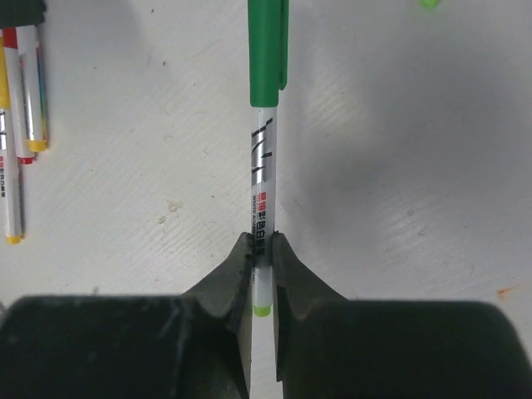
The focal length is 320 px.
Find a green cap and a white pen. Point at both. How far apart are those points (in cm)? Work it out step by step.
Green cap: at (267, 14), depth ≈ 11.0 cm
White pen: at (27, 33), depth ≈ 18.5 cm
Offset across the image ≈ 14.2 cm
Depth offset = 18.5 - 11.0 = 7.5 cm
Straight-line distance = √(offset across the image² + depth offset²) = √(14.2² + 7.5²) = 16.1 cm
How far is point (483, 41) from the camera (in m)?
0.133
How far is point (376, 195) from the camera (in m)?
0.161
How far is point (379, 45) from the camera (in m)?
0.143
